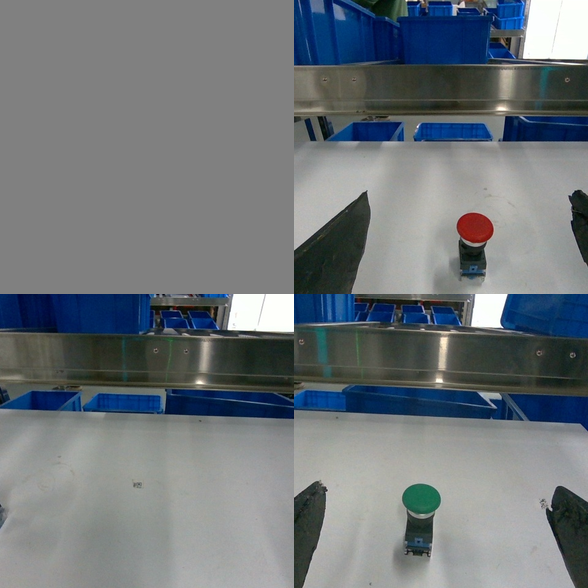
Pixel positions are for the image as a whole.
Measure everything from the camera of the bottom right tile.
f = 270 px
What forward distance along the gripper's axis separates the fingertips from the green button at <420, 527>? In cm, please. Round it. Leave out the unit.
11
